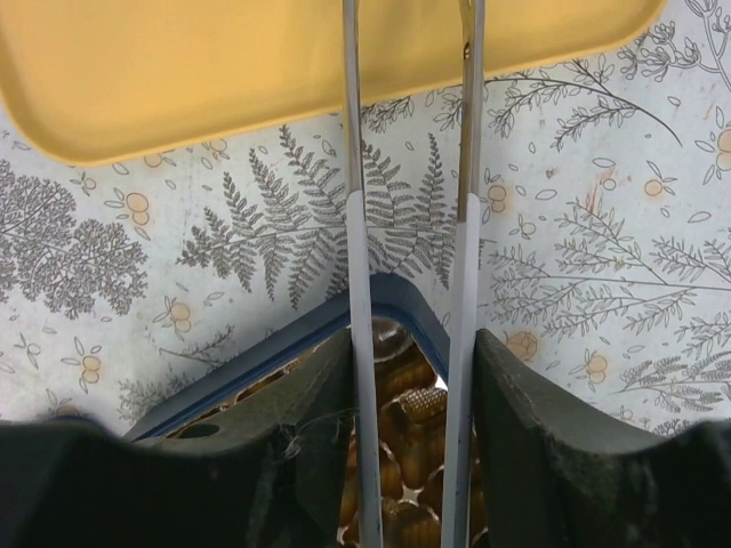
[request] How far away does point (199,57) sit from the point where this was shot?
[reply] Approximately 24.0 cm.
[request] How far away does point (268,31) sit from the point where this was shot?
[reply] Approximately 23.4 cm.
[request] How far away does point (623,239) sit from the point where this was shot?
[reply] Approximately 24.1 cm.
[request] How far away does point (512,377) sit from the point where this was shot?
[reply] Approximately 9.8 cm.
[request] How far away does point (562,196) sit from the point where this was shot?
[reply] Approximately 24.0 cm.
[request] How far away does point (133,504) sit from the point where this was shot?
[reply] Approximately 4.0 cm.
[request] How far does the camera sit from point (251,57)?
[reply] Approximately 23.8 cm.
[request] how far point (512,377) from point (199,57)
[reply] Approximately 21.6 cm.
